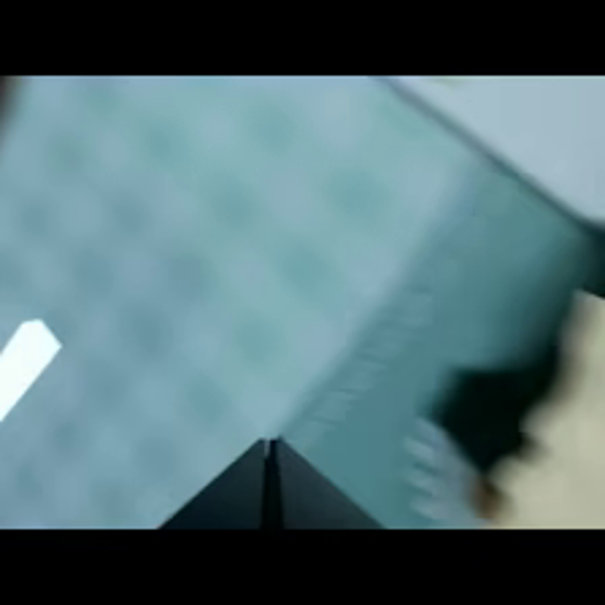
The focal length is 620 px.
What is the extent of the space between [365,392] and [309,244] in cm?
13.2

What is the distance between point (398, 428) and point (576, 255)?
176 millimetres

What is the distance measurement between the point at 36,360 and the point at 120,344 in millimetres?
107

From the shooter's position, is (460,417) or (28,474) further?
(28,474)

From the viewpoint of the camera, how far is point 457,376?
1.502 ft

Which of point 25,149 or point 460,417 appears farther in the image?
point 25,149

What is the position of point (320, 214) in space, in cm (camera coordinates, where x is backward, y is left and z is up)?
(-51.5, -4.8, 10.1)

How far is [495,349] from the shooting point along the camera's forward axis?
447mm

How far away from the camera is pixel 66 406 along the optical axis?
0.614 metres

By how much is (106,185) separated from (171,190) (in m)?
0.069

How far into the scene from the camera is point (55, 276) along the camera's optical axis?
0.624 m

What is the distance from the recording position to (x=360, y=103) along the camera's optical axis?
50.5 cm

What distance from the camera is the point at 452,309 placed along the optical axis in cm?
46.4

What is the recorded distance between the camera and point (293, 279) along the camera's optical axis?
20.51 inches

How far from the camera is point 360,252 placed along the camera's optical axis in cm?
49.9

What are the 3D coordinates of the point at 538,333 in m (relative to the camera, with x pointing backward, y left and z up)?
(-0.433, -0.193, 0.002)

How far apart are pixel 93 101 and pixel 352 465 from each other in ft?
1.397

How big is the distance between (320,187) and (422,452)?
0.752 feet

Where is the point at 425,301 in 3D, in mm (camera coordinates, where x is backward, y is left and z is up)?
(-474, -124, 27)

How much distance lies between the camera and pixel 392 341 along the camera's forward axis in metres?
0.483
